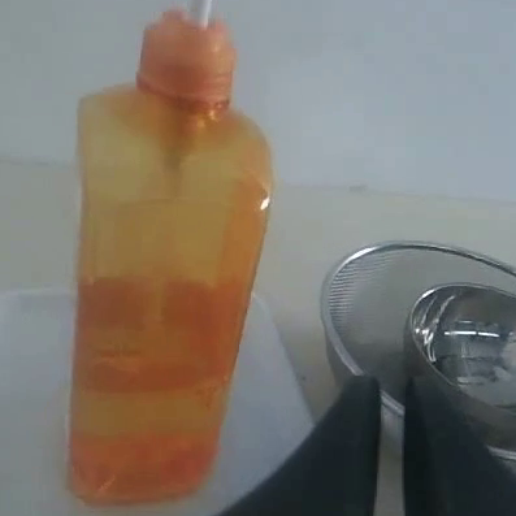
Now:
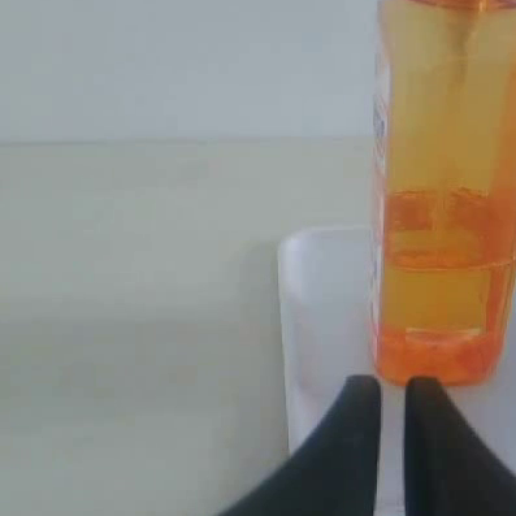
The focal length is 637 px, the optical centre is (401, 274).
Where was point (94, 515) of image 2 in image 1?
out of view
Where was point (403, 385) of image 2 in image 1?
[98, 502]
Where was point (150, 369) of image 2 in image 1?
out of view
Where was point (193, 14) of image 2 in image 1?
out of view
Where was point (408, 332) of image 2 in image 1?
[105, 450]
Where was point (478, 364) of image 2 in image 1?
[188, 475]
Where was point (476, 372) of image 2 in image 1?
[184, 483]
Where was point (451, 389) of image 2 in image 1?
[155, 503]
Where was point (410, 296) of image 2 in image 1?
[106, 417]
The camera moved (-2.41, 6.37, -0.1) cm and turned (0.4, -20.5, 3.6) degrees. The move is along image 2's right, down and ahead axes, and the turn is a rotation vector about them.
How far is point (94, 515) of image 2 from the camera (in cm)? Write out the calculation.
Same point in image 1: out of view, so can't triangulate
Estimated depth ~ 29.8 cm
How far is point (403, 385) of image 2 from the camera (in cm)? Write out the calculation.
Same point in image 1: (98, 502)
Lens distortion: small
With the camera's turn undone = (98, 502) rotated by (-0.4, 20.5, -3.6) degrees = (359, 496)
Shift in y = 496 - 385 = 111 px
Pixels from centre = 496 - 274 = 222 px
Depth = (focal length * move down - pixels from centre * move ahead) / shift = (637 * 6.37 - 222 * (-0.1)) / 111 = (4057.69 - (-22.2)) / 111 = 4079.89 / 111 = 36.8 cm
